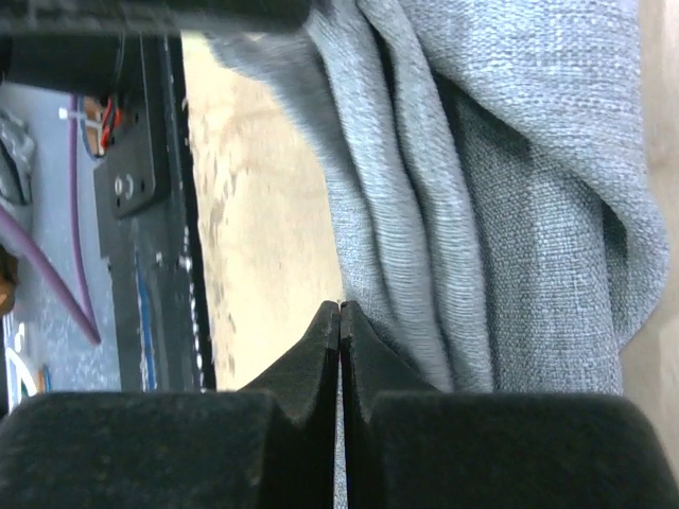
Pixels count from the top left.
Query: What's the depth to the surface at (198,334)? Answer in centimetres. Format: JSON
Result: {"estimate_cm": 24.3}
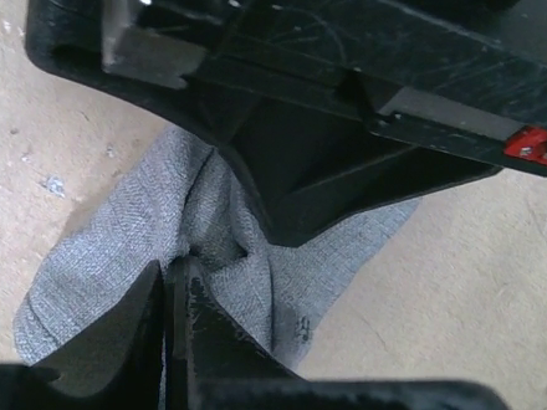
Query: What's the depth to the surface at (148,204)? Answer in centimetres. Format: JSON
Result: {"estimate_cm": 15.2}
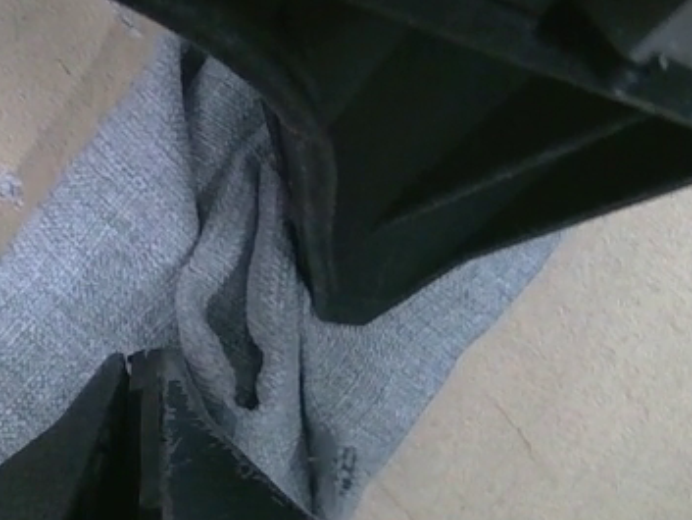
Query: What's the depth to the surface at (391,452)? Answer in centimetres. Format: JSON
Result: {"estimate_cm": 19.4}
